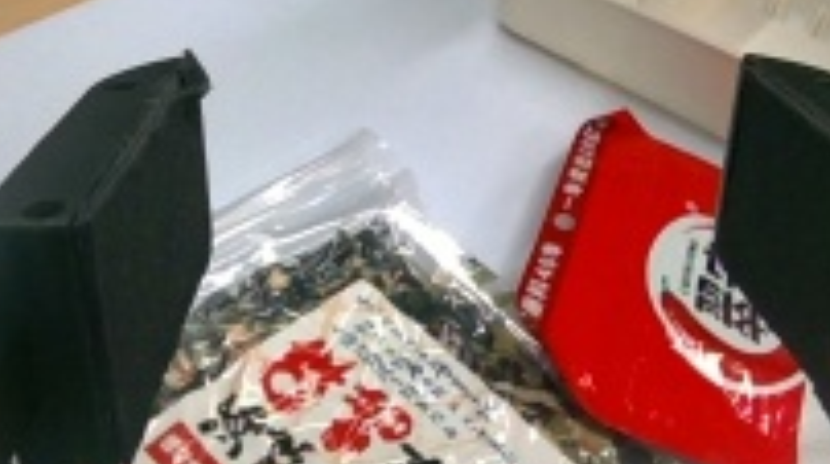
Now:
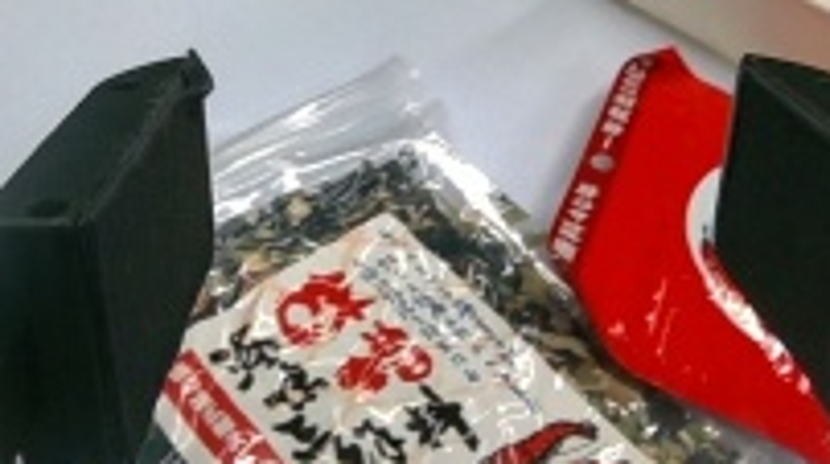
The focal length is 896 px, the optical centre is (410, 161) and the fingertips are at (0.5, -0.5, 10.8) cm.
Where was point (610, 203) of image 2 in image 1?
[573, 260]
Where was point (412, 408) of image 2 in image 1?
out of view
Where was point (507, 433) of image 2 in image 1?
out of view
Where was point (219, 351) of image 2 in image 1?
[208, 420]
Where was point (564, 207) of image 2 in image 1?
[531, 266]
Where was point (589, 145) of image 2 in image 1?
[551, 206]
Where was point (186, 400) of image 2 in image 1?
out of view
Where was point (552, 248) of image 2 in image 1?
[520, 306]
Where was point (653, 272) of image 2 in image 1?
[618, 324]
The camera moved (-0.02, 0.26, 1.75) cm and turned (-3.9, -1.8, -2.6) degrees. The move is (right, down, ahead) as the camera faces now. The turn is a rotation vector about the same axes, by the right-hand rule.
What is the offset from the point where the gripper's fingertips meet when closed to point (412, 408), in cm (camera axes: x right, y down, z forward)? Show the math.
Match in image 1: out of view, so can't triangulate
Estimated depth ≈ 24.6 cm
Right of the camera = (x - centre x) · depth / focal length = (412 - 410) · 24.6 / 896 = 0.1 cm
Down from the camera = (y - centre y) · depth / focal length = (408 - 161) · 24.6 / 896 = 6.8 cm
Offset = (right, down, depth) - fingertips = (0.1, 6.8, 24.6) - (0.5, -0.5, 10.8) = (-0.4, 7.3, 13.8) cm
Between the fingers? no
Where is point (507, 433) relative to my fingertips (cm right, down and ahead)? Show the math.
Match in image 1: out of view, so can't triangulate
Estimated depth ≈ 24.6 cm
Right of the camera = (x - centre x) · depth / focal length = (507 - 410) · 24.6 / 896 = 2.7 cm
Down from the camera = (y - centre y) · depth / focal length = (433 - 161) · 24.6 / 896 = 7.5 cm
Offset = (right, down, depth) - fingertips = (2.7, 7.5, 24.6) - (0.5, -0.5, 10.8) = (2.2, 8.0, 13.8) cm
Between the fingers? no
